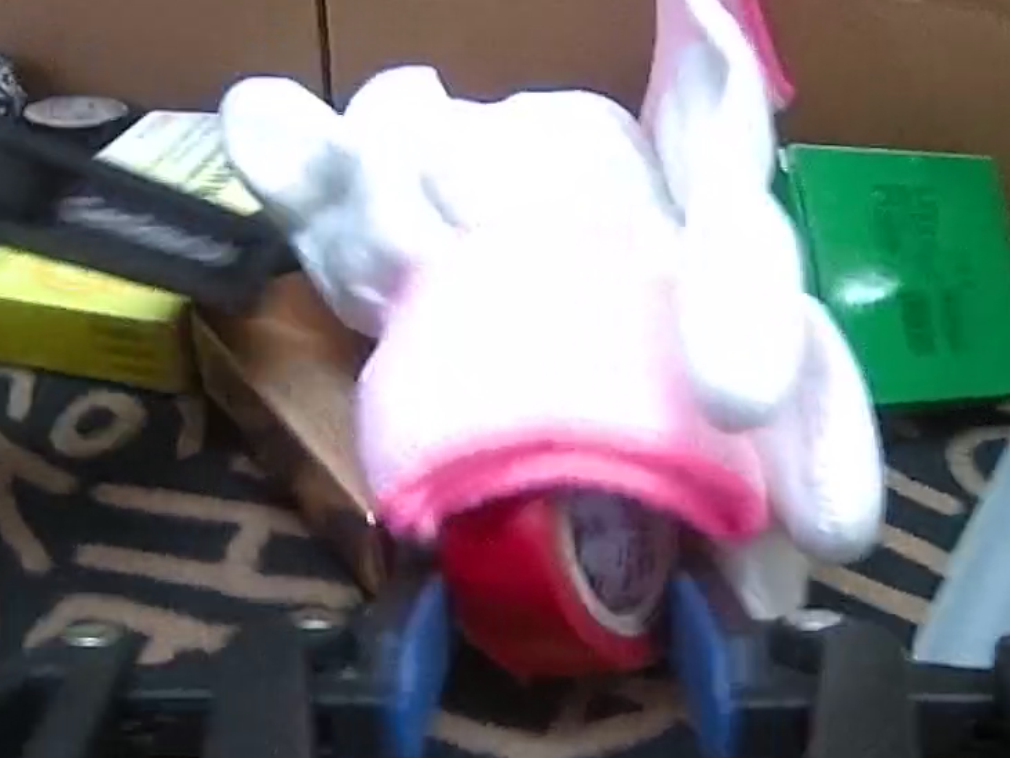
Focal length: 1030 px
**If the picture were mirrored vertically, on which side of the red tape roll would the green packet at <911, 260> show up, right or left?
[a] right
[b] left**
[a] right

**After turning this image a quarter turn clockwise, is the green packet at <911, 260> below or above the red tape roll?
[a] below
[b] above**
[a] below

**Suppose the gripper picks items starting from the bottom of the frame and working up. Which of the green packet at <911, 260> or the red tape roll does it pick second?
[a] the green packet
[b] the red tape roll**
[a] the green packet

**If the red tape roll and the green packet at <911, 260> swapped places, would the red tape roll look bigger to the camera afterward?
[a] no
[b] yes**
[a] no

